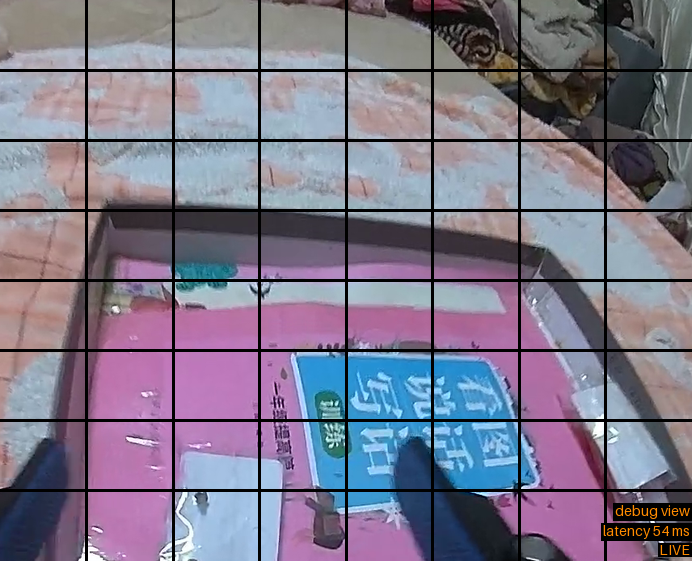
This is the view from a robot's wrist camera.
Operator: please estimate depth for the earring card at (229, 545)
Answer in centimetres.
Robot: 15.3cm
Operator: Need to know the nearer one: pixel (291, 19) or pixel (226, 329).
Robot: pixel (226, 329)
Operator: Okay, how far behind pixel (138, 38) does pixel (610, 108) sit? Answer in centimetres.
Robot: 96.9cm
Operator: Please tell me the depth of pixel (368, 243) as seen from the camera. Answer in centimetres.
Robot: 30.7cm
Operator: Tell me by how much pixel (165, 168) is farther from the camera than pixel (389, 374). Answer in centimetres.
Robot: 10.2cm
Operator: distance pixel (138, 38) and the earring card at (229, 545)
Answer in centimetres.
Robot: 75.8cm
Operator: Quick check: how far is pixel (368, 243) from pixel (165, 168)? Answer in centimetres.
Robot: 16.7cm
